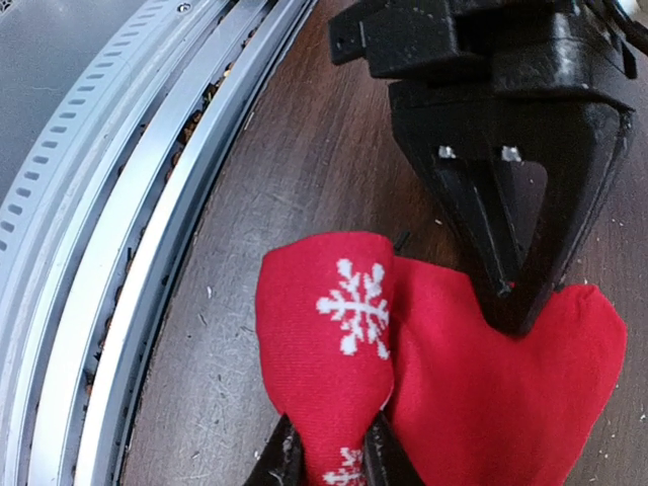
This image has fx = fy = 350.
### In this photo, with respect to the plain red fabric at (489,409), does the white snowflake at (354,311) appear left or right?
left

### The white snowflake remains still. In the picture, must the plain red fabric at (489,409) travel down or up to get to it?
up

